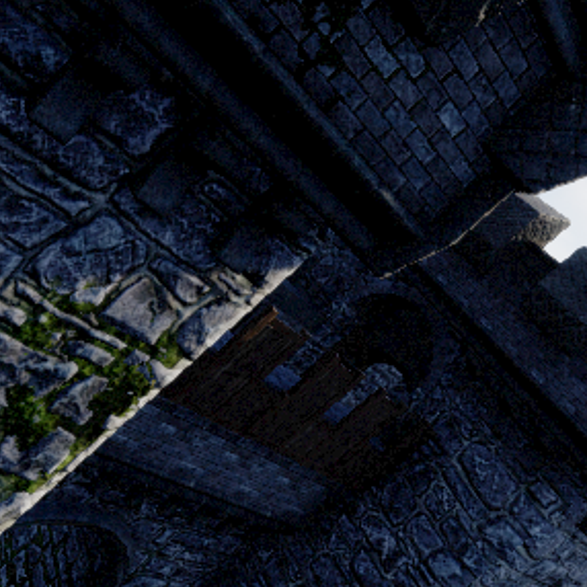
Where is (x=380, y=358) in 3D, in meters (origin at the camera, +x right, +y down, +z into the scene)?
(2.12, 1.50, 18.34)

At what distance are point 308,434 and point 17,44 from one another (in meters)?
10.7

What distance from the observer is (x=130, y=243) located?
501cm

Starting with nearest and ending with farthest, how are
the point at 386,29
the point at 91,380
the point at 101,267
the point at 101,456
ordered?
the point at 386,29 < the point at 101,267 < the point at 91,380 < the point at 101,456

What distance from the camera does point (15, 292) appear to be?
4806mm

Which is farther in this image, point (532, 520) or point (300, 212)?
point (532, 520)

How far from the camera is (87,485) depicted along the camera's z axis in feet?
41.1

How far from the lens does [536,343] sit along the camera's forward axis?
1491 centimetres

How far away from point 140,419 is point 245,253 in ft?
21.6

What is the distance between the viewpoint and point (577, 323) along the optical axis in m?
14.2

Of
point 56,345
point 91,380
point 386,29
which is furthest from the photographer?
point 91,380

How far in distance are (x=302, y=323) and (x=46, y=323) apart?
12.7 metres

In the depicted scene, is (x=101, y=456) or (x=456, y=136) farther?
(x=101, y=456)

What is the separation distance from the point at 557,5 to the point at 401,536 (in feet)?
41.6

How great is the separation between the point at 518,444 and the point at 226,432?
6102 mm

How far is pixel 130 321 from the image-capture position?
5.57 m

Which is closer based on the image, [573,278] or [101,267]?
[101,267]

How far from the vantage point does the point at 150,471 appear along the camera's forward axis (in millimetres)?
12135

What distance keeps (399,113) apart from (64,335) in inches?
124

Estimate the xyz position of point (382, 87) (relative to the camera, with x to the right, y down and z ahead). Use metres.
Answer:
(0.61, -1.44, 4.50)

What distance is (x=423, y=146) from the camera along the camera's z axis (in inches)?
200

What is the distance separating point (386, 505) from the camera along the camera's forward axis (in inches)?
619

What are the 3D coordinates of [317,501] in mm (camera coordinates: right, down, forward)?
(357, 4382, 15883)
